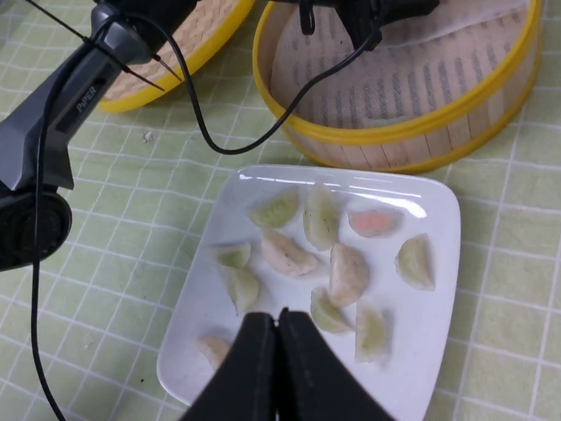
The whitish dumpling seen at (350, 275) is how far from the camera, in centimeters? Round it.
48 centimeters

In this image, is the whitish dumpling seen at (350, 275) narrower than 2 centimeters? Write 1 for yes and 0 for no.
0

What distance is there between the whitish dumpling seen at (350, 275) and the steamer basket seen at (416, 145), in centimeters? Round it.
12 centimeters

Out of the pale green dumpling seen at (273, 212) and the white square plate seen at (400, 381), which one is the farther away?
The pale green dumpling

